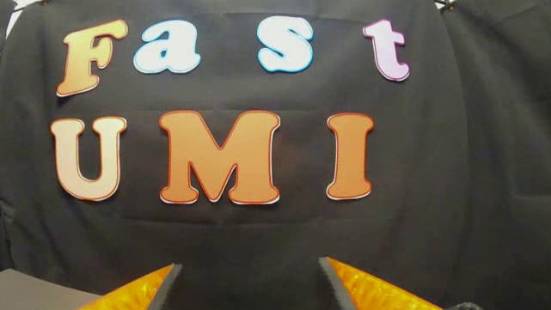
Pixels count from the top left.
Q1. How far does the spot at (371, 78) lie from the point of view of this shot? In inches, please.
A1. 36.7 inches

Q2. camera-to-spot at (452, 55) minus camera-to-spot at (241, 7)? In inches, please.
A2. 5.2 inches

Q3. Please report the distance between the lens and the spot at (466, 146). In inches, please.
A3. 38.6 inches

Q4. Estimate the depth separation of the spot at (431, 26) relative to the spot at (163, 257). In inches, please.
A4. 8.8 inches

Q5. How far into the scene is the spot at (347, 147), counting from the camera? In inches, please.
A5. 35.3 inches

